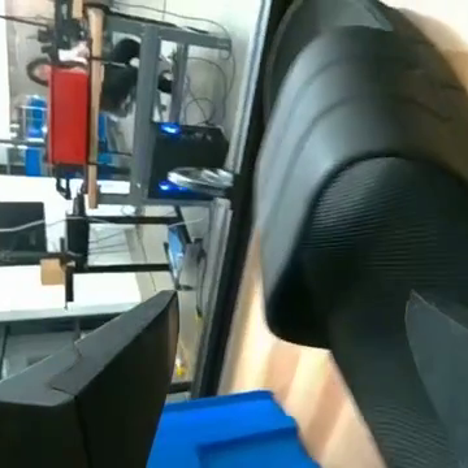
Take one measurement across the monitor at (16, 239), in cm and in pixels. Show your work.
Physical size: about 40.9 cm
Edge pixels: (14, 201), (18, 264)
Size in pixels = sqrt((18 - 14)^2 + (264 - 201)^2) = 63 px
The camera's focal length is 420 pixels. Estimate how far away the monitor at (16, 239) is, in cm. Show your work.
Depth = focal length * physical size / size in pixels = 420 * 40.9 / 63 = 272.7 cm
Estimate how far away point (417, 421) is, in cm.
11.9
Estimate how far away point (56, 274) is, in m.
2.73
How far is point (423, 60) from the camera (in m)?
0.14
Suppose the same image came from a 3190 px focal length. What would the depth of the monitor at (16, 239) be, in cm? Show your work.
Depth = focal length * physical size / size in pixels = 3190 * 40.9 / 63 = 2071.0 cm
